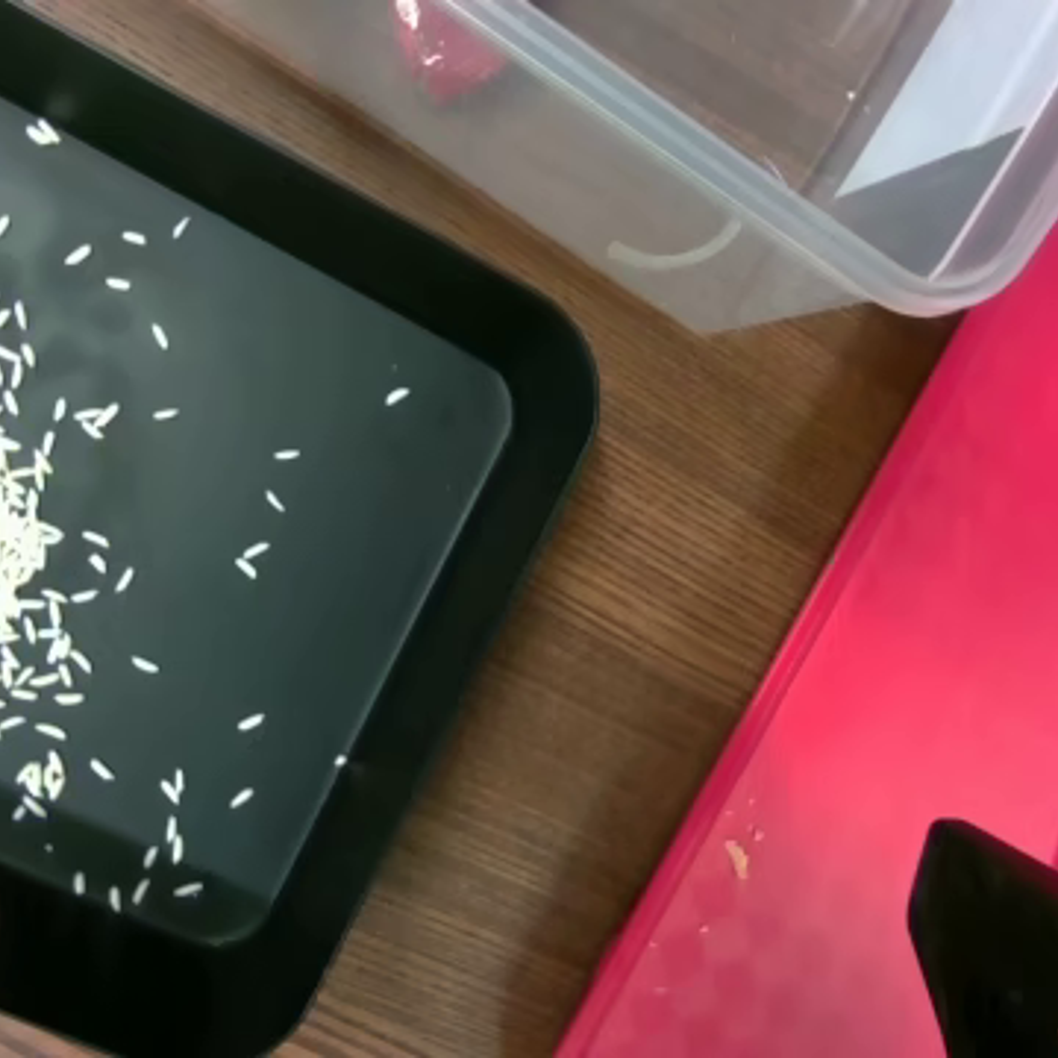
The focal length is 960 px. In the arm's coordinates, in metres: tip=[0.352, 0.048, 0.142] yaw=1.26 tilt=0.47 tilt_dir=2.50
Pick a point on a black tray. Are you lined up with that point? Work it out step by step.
Black tray: at (336, 648)
Where the gripper would land: (358, 655)
Gap right in the picture ~ -0.005 m
Gap up in the picture ~ 0.002 m
Picture right, in the arm's axes = (cos(yaw), sin(yaw)) = (cos(1.26), sin(1.26)) = (0.306, 0.952)
Picture up, in the arm's axes = (-sin(yaw), cos(yaw)) = (-0.952, 0.306)
Move = gap right * picture right + gap up * picture up = -0.005 * (0.306, 0.952) + 0.002 * (-0.952, 0.306) = (-0.003, -0.004) m
Goal = tip + move = (0.352, 0.048) + (-0.003, -0.004) = (0.349, 0.044) m
Length of the move = sqrt((-0.003)**2 + (-0.004)**2) = 0.005 m
Lined up (within 0.02 m)? 0.005 < 0.02, so yes
